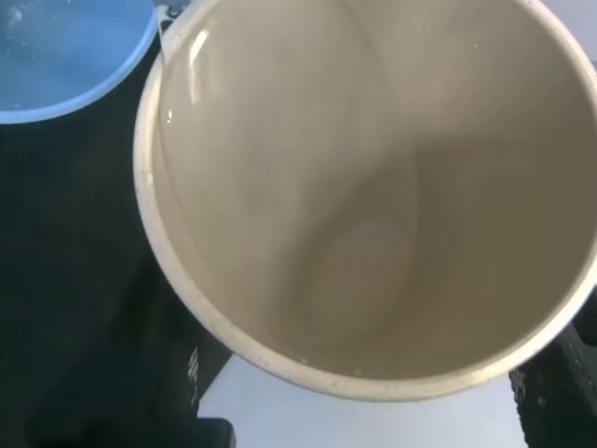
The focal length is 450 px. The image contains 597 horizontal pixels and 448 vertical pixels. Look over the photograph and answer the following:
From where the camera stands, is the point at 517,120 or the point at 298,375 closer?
the point at 298,375

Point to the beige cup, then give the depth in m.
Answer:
(377, 178), 0.126 m

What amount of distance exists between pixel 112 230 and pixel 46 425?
0.643 ft

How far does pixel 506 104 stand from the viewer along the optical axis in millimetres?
95

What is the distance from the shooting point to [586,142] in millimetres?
79

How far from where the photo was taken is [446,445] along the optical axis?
11.19 inches

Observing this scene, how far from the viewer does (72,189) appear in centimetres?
22.3

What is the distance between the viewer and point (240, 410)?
0.34 m

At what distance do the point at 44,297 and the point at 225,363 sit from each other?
16.4 centimetres

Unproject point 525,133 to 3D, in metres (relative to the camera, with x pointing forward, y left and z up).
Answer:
(0.093, -0.048, 0.019)

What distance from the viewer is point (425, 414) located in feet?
0.97

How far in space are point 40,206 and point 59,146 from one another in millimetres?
29

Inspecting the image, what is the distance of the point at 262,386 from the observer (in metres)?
0.34

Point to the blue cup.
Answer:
(3, 40)

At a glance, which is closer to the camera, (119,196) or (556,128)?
(556,128)

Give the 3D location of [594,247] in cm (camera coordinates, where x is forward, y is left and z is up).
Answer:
(7.0, -4.8, -0.4)

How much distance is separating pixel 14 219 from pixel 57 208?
0.02 metres

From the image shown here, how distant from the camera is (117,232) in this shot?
9.85 inches

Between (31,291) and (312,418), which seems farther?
(312,418)
